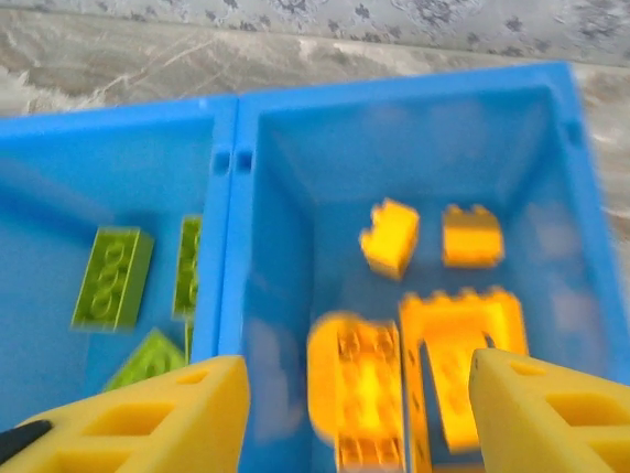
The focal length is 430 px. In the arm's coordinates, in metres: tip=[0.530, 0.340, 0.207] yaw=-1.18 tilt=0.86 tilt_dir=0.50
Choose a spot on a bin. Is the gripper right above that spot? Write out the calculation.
Bin: at (232, 276)
Where the gripper would land: (394, 385)
Offset right in the image ≈ -0.060 m
Offset up in the image ≈ 0.041 m
Image right, in the arm's axes = (cos(yaw), sin(yaw)) = (cos(-1.18), sin(-1.18)) = (0.381, -0.925)
Image up, in the arm's axes = (-sin(yaw), cos(yaw)) = (0.925, 0.381)
Move = offset right × image right + offset up × image up = -0.060 × (0.381, -0.925) + 0.041 × (0.925, 0.381) = (0.015, 0.071) m
Target = tip + move = (0.530, 0.340) + (0.015, 0.071) = (0.545, 0.411) m
Distance to move = √(0.015² + 0.071²) = 0.073 m
Lined up (within 0.02 m)? 0.073 ≥ 0.02, so no
